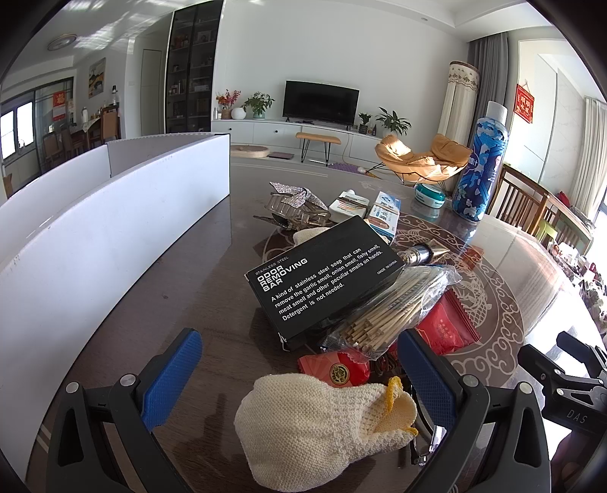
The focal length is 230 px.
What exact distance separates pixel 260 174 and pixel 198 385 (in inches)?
16.81

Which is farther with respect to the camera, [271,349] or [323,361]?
[271,349]

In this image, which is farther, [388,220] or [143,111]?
[143,111]

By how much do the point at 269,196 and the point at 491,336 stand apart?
1.241 ft

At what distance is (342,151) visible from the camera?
2.54m

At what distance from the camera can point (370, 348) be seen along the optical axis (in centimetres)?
13.2

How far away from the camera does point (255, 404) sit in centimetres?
10.2

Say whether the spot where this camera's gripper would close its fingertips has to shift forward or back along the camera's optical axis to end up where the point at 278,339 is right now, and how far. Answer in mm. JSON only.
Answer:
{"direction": "forward", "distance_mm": 46}

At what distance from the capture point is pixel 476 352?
0.567 feet

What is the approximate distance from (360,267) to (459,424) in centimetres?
12.6

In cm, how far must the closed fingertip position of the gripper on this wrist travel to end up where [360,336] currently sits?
4.4

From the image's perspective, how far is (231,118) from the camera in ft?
8.52

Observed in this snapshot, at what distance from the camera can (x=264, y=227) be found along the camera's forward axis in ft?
0.98

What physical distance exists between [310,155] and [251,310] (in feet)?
9.01

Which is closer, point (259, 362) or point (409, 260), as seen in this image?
point (259, 362)

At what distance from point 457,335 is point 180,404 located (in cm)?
19.2

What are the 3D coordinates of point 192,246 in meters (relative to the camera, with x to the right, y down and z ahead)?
(-0.121, -0.023, 0.253)

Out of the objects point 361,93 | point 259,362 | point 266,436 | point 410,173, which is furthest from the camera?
point 361,93

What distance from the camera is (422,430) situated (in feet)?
0.40

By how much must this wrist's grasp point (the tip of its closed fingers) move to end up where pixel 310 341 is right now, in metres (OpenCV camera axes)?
(0.011, 0.021, 0.039)

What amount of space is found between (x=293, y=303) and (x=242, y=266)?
102 mm

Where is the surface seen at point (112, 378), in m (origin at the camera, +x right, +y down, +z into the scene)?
(-0.139, 0.085, 0.122)

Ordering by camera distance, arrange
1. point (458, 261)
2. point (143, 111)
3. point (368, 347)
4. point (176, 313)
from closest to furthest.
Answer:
point (368, 347), point (176, 313), point (458, 261), point (143, 111)

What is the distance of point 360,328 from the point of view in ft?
0.48

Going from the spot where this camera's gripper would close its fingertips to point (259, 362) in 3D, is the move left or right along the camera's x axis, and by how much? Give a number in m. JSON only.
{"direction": "left", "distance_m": 0.027}

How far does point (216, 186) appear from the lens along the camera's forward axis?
316 millimetres

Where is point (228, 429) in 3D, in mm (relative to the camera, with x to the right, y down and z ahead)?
(-43, 102, 117)
